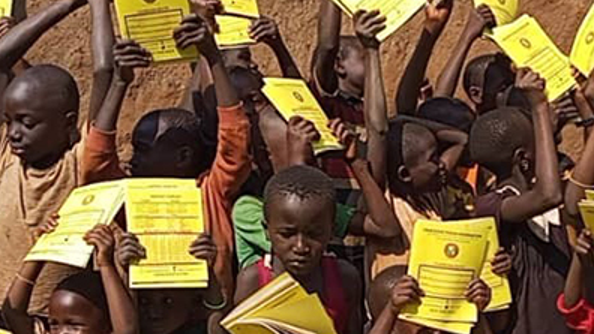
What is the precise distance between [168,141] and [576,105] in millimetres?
1492

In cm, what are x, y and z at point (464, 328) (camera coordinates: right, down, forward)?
(44, 42, 289)

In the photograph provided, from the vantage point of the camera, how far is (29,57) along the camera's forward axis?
5262mm

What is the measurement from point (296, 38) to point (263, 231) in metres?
2.16

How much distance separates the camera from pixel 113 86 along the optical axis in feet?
12.0

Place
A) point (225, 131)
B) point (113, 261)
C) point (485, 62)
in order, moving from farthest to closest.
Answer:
point (485, 62)
point (225, 131)
point (113, 261)

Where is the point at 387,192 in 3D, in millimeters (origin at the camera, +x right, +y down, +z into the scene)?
(300, 84, 3692)

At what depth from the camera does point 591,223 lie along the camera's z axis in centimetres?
309

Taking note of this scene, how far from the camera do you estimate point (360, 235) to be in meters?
3.65

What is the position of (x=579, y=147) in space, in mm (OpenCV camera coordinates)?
(1442, -101, 5632)

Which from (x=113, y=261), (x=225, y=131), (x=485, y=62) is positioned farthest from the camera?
(x=485, y=62)

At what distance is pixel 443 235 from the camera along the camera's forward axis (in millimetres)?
2903

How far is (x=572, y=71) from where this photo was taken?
3.79 meters

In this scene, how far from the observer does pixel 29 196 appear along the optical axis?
11.9ft

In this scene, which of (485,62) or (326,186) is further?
(485,62)

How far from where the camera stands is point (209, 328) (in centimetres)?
315

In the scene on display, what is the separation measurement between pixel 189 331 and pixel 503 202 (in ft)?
3.53

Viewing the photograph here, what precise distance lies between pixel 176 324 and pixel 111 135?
0.70 meters

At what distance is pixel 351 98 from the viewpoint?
441 centimetres

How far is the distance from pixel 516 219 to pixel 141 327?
1209mm

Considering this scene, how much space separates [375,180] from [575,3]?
2461 mm

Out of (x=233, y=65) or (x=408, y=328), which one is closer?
(x=408, y=328)

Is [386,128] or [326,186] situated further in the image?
[386,128]
